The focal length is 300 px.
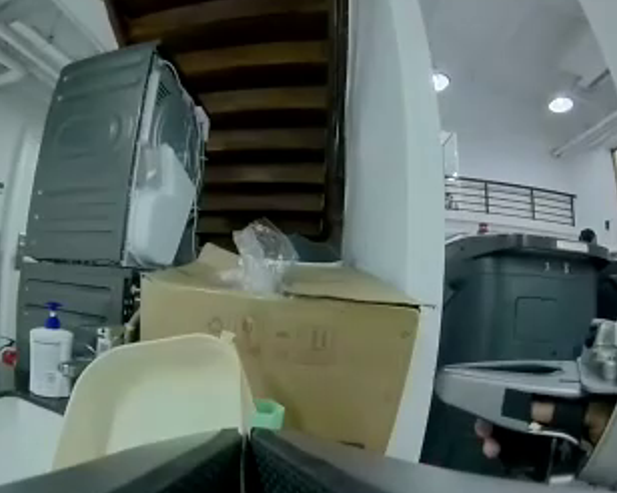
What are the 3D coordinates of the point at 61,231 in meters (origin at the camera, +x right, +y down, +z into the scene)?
(-0.829, -0.070, 0.814)

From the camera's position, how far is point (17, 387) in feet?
1.357

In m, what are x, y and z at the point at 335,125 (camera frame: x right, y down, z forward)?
(0.174, -0.718, 1.781)

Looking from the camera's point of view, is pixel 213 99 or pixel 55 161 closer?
pixel 55 161

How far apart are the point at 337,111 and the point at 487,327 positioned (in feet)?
4.677

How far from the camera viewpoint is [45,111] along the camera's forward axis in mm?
2009

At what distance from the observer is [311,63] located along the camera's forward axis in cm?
156.2

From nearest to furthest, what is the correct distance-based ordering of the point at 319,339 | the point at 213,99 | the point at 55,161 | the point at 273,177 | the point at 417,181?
the point at 319,339 < the point at 417,181 < the point at 55,161 < the point at 213,99 < the point at 273,177

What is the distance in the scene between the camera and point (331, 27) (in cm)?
140.3

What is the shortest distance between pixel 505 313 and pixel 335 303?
62.4 cm

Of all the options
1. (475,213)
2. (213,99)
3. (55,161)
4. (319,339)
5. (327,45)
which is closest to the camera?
(319,339)

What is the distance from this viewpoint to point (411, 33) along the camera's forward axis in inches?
32.63

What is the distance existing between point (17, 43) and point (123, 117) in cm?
146.4

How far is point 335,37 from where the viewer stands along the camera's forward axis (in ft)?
4.659

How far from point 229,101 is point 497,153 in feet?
18.570

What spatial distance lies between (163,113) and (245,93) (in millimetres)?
898

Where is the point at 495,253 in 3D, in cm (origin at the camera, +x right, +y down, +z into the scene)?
(53.7, 1.2, 83.6)

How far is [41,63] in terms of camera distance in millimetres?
1403

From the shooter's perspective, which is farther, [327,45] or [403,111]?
[327,45]

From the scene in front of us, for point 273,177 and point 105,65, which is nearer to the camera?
point 105,65

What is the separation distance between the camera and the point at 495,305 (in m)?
0.829

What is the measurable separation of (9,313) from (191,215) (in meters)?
2.043

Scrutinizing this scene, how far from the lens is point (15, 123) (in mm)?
1700
